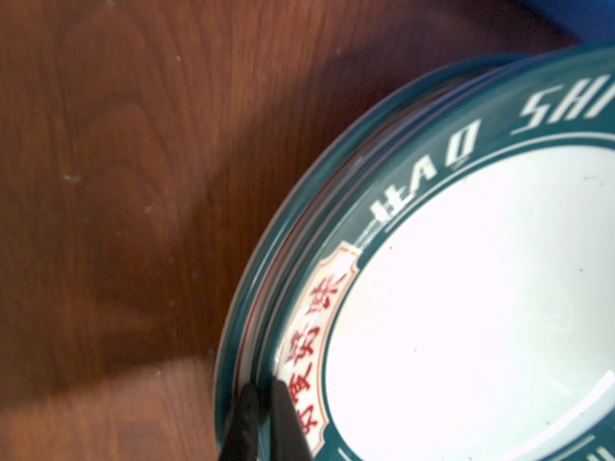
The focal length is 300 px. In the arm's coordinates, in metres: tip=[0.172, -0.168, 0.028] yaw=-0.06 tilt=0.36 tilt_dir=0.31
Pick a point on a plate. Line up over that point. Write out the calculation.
Plate: pixel (467, 298)
Going straight down, the gripper lands at: (244, 351)
Offset right in the picture ≈ 0.080 m
Offset up in the picture ≈ 0.018 m
Picture right, in the arm's axes = (cos(yaw), sin(yaw)) = (cos(-0.06), sin(-0.06)) = (0.998, -0.060)
Picture up, in the arm's axes = (-sin(yaw), cos(yaw)) = (0.060, 0.998)
Move = offset right · picture right + offset up · picture up = 0.080 · (0.998, -0.060) + 0.018 · (0.060, 0.998) = (0.081, 0.013) m
Goal = tip + move = (0.172, -0.168) + (0.081, 0.013) = (0.253, -0.155) m
Length of the move = √(0.081² + 0.013²) = 0.082 m
Lined up already (within 0.02 m)? 0.082 ≥ 0.02, so no
